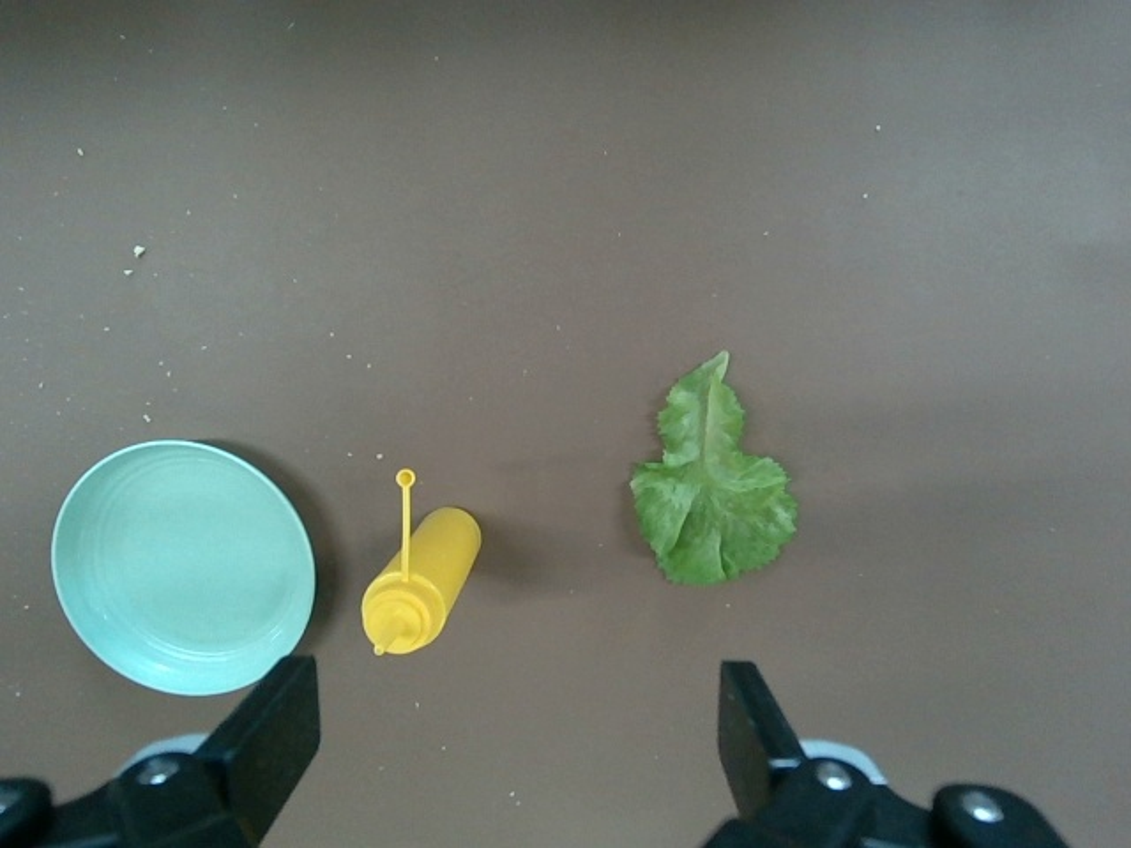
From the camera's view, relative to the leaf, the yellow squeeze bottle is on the left.
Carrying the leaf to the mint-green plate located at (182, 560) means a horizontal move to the left in the frame.
